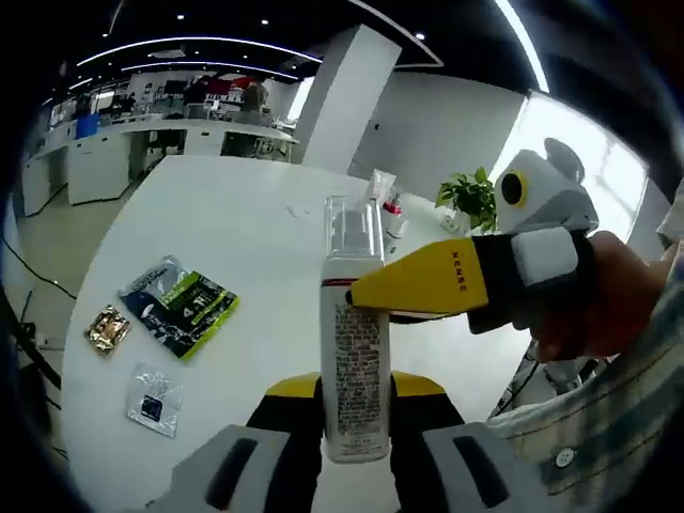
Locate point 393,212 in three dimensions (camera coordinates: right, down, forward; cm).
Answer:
(8.2, -11.3, 42.4)

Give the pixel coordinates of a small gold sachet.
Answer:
(106, 327)

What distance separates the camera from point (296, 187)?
0.710 m

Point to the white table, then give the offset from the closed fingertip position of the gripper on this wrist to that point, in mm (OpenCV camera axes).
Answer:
(257, 241), offset (-172, -104, 263)

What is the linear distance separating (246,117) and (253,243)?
3225mm

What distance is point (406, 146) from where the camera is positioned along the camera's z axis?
2.748 meters

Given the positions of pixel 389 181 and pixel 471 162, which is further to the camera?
pixel 471 162

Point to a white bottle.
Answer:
(354, 363)

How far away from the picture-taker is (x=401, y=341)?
33.0 cm

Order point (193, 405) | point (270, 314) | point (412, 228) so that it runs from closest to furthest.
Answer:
1. point (193, 405)
2. point (270, 314)
3. point (412, 228)

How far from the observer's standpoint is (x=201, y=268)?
278mm

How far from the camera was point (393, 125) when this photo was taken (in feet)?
9.265

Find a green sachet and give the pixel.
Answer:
[181,305]

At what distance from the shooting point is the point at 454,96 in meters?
2.072

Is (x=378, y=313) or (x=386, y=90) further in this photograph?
(x=386, y=90)

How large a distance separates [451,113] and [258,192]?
9.417 ft

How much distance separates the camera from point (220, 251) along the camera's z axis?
1.067 feet

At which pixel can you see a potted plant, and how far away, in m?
[471, 196], 0.950 m

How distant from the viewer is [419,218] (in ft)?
3.302

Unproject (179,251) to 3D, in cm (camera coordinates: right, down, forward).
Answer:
(-27.4, -3.0, 28.0)

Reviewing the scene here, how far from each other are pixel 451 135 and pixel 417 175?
74.2 centimetres

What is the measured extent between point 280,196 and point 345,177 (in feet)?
2.082

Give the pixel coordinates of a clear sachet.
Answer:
(154, 398)
